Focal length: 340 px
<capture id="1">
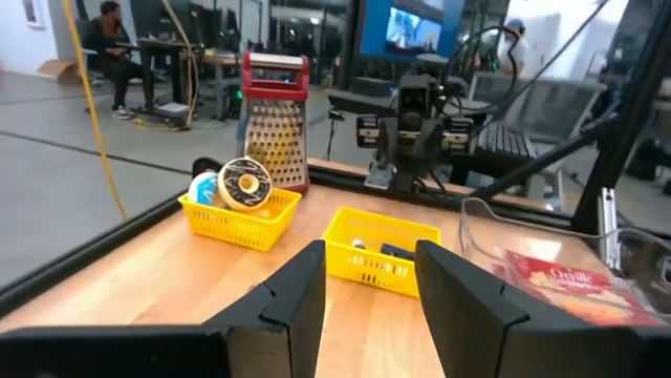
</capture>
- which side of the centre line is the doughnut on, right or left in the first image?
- Left.
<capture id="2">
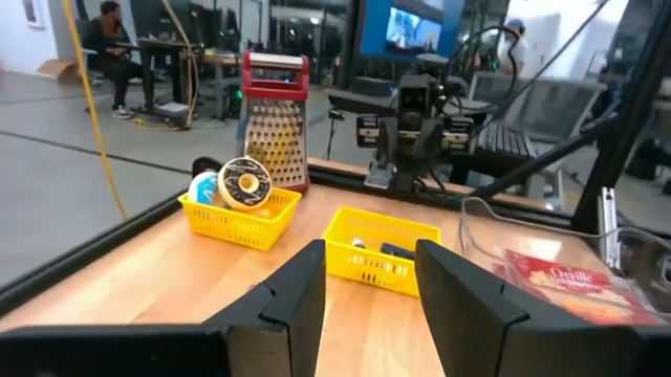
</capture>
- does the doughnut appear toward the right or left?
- Left.
